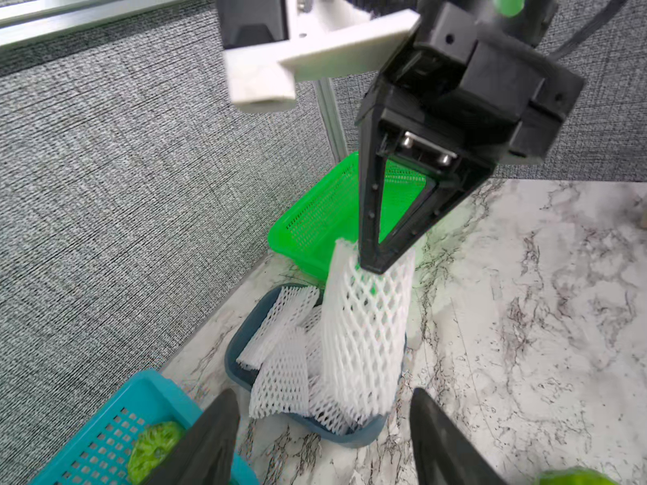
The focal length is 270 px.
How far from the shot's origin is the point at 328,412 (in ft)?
0.979

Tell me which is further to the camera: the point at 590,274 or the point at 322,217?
the point at 322,217

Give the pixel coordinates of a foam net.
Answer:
(366, 336)

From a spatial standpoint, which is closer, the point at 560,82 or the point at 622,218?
the point at 560,82

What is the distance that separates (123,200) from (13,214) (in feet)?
0.403

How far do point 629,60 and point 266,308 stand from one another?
702 mm

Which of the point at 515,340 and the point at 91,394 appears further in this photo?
the point at 91,394

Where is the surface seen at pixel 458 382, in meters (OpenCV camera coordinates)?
(0.165, 0.161, 0.333)

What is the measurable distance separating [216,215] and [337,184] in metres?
0.278

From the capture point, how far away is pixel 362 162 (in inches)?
5.56

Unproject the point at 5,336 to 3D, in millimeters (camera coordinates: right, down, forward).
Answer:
(-428, 118, 352)

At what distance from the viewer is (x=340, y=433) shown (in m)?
0.291

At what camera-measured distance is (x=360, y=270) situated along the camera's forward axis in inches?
6.87

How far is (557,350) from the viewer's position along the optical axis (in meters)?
0.329

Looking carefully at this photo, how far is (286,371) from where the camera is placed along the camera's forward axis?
1.042 ft

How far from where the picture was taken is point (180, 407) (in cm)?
29.8

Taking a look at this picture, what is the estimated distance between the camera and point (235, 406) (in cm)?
9.2

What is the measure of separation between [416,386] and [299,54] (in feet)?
1.175
